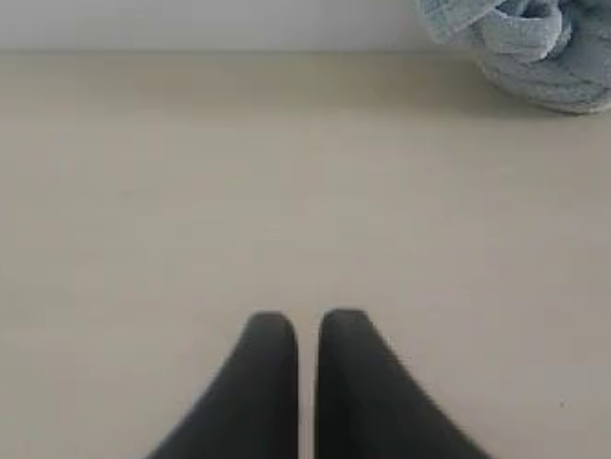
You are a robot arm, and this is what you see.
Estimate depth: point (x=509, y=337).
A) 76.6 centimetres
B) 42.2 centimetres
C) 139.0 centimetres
B

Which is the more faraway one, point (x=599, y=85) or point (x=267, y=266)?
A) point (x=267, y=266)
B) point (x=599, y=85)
B

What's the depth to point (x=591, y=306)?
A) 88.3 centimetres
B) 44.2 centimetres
B

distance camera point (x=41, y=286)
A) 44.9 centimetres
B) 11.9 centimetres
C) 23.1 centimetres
A

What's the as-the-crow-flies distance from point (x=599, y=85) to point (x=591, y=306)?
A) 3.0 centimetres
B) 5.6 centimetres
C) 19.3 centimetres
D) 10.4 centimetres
C

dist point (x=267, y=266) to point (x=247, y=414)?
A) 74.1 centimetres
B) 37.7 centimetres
B

